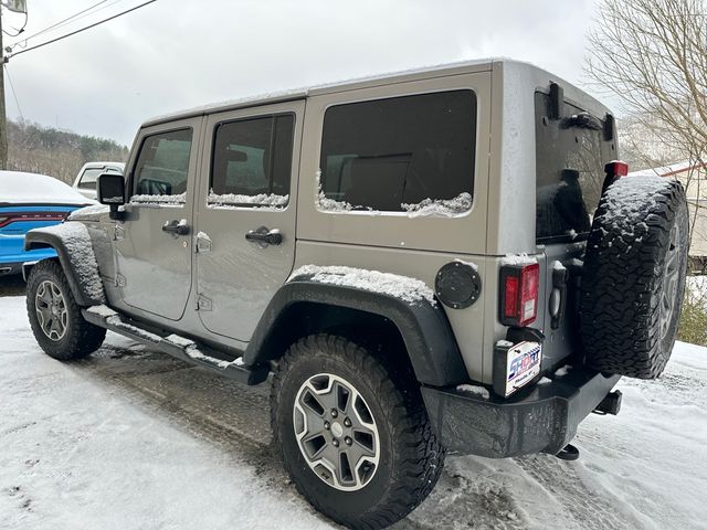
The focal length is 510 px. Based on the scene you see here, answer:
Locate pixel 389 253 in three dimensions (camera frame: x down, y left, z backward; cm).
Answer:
(-5, -15, -213)

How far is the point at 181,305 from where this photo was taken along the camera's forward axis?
128 inches

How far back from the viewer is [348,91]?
7.62 ft

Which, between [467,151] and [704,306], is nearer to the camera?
[467,151]

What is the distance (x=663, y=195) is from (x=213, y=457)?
8.22 feet

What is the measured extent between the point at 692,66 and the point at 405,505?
331 inches

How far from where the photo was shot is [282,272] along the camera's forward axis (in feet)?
8.38

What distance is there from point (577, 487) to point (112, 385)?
3.13 meters

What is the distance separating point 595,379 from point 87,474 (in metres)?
2.49

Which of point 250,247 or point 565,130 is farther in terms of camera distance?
point 250,247

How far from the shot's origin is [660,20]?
780 cm

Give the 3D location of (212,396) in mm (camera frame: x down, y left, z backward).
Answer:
(934, 997, -3602)

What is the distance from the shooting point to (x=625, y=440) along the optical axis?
3.17 meters

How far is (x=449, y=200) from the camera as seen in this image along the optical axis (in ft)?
6.51

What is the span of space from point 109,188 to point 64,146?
4746 cm

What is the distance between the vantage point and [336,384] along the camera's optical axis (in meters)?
2.24

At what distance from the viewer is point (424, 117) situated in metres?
2.06

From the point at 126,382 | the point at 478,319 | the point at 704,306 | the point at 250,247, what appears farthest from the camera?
the point at 704,306

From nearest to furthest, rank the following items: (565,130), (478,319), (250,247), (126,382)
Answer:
(478,319), (565,130), (250,247), (126,382)

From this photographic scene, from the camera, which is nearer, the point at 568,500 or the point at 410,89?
the point at 410,89

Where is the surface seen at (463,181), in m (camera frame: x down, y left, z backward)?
(-0.32, -0.42, -1.95)

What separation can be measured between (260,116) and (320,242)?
858 mm

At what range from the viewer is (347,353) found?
2.16m
